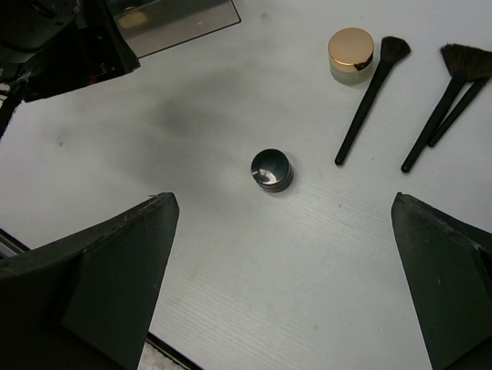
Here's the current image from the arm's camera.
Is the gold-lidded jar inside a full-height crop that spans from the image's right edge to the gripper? yes
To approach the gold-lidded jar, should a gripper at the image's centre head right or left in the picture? right
